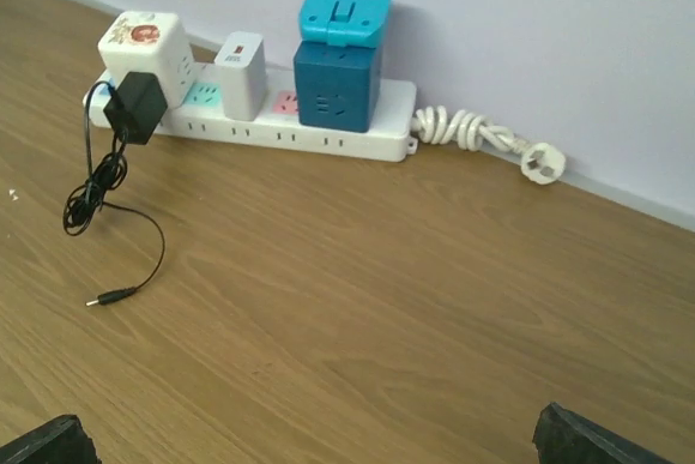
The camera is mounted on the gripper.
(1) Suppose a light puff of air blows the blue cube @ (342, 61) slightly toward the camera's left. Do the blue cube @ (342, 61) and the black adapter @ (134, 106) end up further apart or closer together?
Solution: Closer together
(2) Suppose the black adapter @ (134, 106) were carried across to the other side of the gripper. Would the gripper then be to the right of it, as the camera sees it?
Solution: No
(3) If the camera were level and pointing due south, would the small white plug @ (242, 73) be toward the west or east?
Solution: East
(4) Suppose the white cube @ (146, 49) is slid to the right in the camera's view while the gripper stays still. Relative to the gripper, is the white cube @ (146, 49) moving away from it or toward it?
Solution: Toward it
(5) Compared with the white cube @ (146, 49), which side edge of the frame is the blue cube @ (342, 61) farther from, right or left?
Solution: Left
